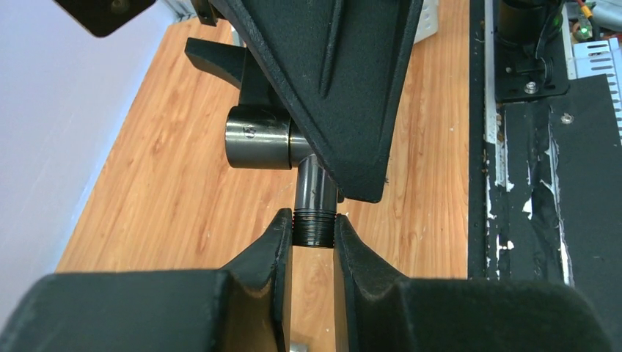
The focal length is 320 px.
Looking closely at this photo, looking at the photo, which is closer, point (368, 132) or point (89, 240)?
point (368, 132)

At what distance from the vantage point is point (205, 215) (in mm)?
493

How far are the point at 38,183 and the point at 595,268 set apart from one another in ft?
2.711

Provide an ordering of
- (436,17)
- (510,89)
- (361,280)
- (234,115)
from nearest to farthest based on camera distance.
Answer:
(361,280)
(234,115)
(510,89)
(436,17)

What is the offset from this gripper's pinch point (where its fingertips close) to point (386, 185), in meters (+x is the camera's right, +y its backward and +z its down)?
(0.087, -0.240, -0.011)

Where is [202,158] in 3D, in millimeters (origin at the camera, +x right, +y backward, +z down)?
(-198, -549, -37)

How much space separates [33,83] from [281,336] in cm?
75.5

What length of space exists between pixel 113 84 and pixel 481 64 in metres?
0.736

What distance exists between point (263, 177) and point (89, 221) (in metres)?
0.397

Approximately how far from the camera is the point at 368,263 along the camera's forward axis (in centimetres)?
8.6

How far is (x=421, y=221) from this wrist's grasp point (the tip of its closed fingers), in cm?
23.9

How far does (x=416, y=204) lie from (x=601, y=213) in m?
0.166

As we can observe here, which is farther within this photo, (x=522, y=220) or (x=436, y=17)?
(x=436, y=17)

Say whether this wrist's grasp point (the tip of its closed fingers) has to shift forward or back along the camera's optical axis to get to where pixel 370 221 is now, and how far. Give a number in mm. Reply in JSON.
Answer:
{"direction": "forward", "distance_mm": 230}

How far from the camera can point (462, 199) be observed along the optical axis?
0.346m

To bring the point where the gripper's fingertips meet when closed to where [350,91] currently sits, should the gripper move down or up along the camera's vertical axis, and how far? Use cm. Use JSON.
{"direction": "up", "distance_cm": 4.5}

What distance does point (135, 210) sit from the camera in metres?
0.568

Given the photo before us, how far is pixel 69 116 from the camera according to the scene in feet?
2.055

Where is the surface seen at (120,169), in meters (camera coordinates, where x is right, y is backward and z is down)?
(-0.400, -0.641, -0.019)

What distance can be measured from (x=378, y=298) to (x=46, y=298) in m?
0.039

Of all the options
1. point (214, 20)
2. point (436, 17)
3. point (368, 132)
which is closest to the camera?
point (368, 132)

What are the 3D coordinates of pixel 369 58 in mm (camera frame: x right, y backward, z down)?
(16, -98, -37)

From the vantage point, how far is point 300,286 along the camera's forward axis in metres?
0.383

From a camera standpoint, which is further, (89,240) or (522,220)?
(89,240)

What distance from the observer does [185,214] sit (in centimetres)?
51.1

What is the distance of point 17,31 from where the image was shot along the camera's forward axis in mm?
560

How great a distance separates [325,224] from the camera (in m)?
0.134
